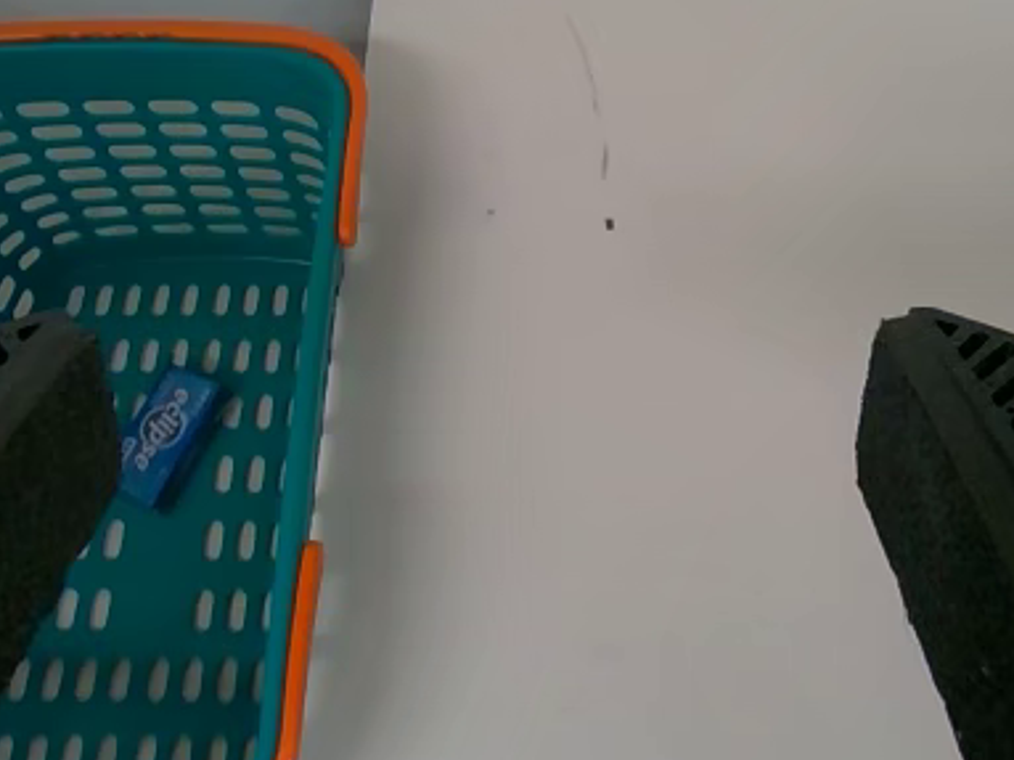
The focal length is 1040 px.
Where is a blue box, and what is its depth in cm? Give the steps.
Pixel: (170, 430)
Edge pixels: (127, 493), (200, 376)
Span in pixels = sqrt((200 - 127)^2 + (493 - 376)^2) = 138 px
Physical span: about 7.3 cm
Depth = focal length * physical span / span in pixels = 1040 * 7.3 / 138 = 55.0 cm
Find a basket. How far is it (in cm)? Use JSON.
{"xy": [146, 178], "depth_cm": 59.0}
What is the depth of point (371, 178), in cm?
50.9
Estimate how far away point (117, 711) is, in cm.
53.0
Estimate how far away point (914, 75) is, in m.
0.54
